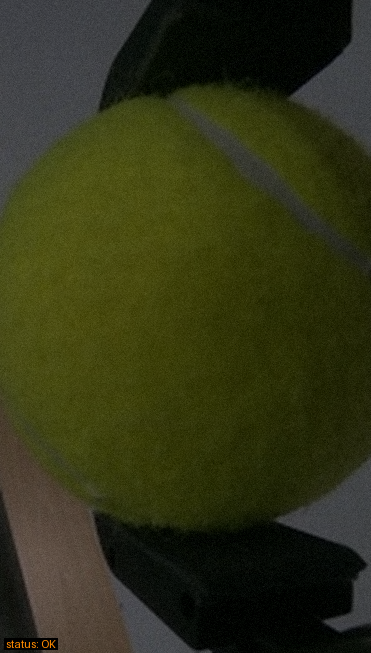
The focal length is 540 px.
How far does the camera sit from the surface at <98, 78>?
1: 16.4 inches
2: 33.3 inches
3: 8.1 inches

1

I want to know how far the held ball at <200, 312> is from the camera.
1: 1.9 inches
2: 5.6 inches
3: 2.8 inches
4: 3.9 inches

3

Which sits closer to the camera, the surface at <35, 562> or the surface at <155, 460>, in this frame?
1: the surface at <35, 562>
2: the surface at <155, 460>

2

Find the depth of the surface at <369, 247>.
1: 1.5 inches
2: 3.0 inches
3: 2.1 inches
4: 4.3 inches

2

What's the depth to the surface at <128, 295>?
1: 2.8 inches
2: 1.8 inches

1

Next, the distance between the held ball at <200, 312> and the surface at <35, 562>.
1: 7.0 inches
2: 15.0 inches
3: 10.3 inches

2

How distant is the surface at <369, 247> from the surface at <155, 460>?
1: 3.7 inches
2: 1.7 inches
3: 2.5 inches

2

